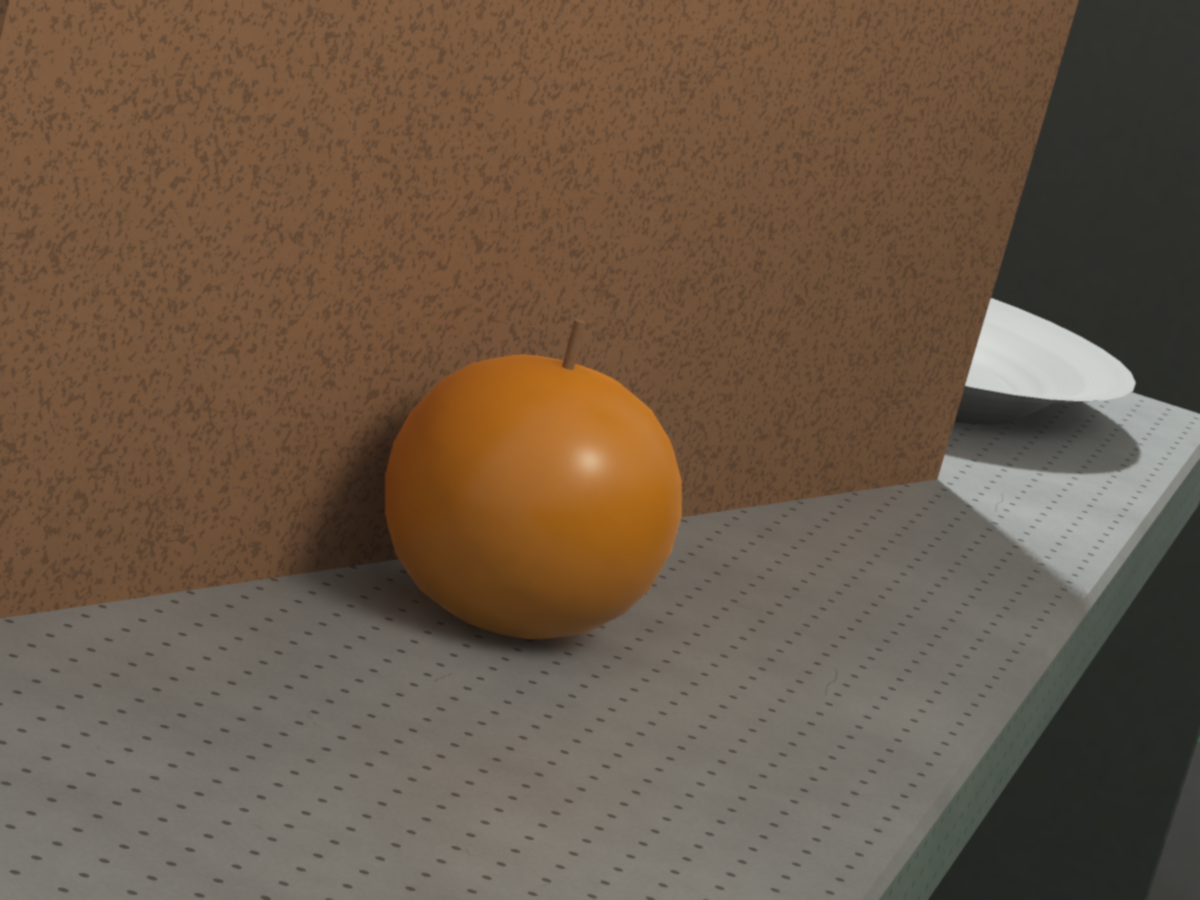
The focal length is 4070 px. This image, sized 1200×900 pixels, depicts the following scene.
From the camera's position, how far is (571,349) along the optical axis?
831 mm

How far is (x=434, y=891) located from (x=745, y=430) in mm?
302

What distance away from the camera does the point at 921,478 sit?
3.484 feet

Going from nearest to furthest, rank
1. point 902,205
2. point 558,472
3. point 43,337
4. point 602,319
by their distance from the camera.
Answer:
1. point 43,337
2. point 558,472
3. point 602,319
4. point 902,205

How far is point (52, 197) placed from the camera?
2.418ft

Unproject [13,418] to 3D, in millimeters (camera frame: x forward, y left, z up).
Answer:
(750, 108, 6)

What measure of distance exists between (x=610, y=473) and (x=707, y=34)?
0.13 m

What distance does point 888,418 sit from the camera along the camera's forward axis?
103.5 centimetres

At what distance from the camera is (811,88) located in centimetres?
94.4

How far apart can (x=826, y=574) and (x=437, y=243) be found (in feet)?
0.51

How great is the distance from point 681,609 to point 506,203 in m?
0.10

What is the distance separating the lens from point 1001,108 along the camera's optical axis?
1024 millimetres

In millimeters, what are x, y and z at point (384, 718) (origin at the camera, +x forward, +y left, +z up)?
(771, 41, -51)

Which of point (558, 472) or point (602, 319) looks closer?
point (558, 472)

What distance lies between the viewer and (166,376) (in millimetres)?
784

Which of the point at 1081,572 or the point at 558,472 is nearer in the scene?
the point at 558,472

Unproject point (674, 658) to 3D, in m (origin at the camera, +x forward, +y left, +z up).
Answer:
(0.856, -0.016, -0.044)

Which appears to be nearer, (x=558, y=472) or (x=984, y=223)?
(x=558, y=472)

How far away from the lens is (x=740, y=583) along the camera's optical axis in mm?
925

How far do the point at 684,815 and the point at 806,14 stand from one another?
0.24 m

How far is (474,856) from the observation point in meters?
0.71

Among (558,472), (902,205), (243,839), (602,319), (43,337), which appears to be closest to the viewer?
(243,839)

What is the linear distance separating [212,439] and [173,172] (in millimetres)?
64
